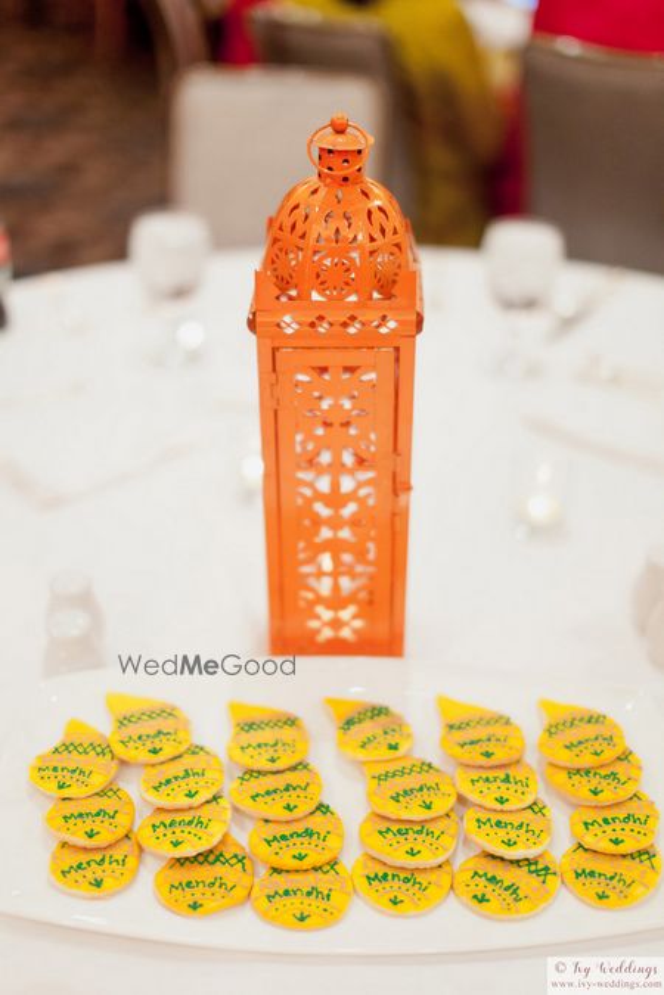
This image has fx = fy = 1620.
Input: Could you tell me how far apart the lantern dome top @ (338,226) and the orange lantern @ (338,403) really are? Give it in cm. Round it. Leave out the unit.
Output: 12
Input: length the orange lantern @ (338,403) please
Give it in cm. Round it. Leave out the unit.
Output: 36
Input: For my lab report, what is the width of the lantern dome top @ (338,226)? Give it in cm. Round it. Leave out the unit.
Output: 9
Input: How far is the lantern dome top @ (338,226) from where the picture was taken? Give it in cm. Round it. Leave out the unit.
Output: 105
